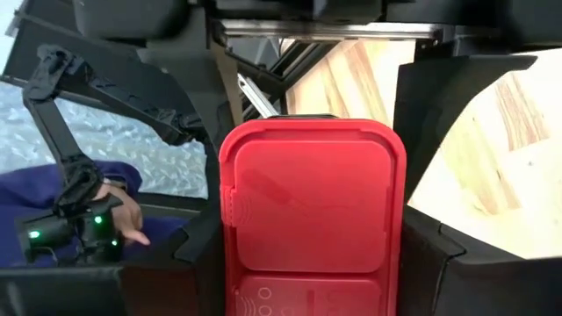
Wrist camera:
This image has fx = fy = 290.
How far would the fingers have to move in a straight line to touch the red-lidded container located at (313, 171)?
4.2 centimetres
